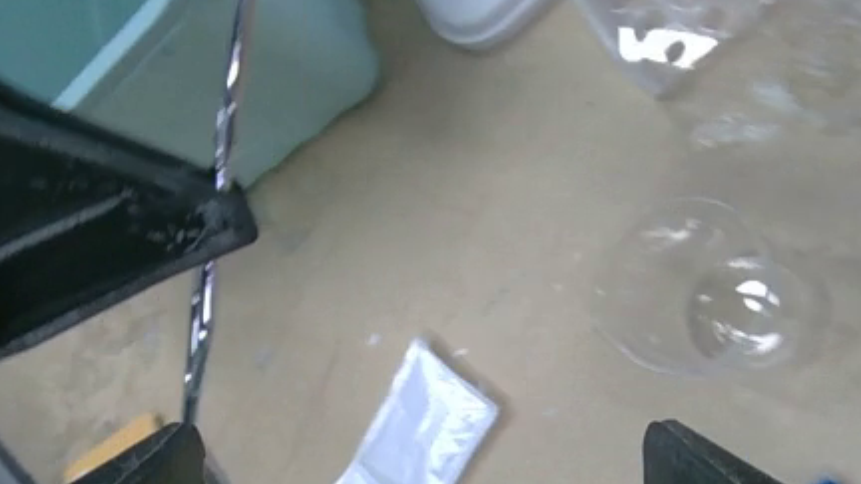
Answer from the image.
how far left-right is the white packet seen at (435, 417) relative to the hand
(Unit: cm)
It's 0.4 cm right.
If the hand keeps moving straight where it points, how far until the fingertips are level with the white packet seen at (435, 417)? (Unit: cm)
14.8 cm in the pointing direction.
